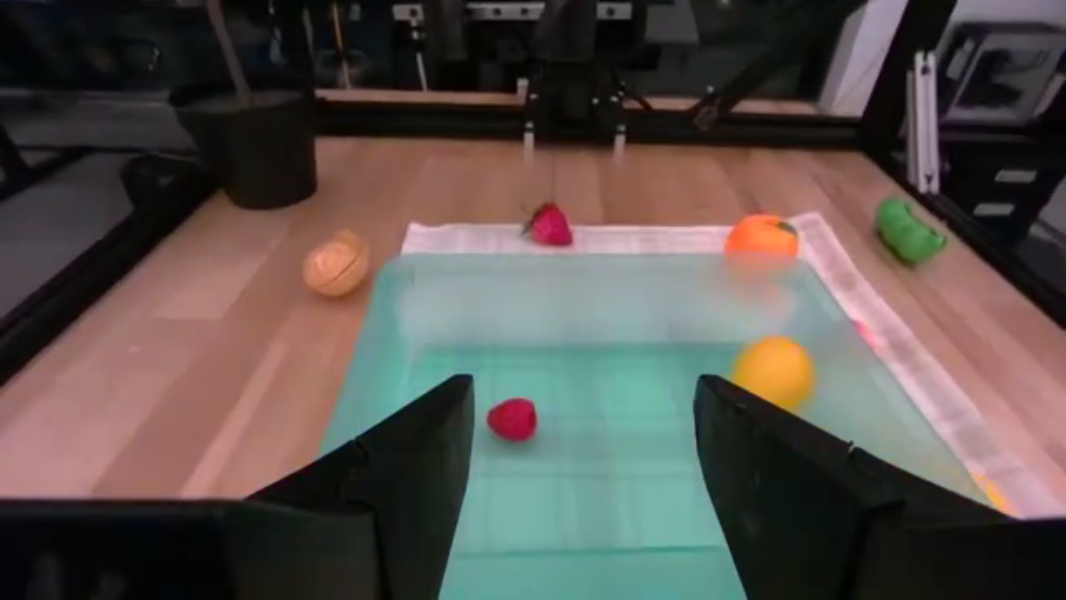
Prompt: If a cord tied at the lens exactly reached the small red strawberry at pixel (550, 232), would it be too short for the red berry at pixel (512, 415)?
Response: no

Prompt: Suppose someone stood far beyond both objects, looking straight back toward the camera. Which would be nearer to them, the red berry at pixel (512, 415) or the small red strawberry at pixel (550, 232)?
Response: the small red strawberry

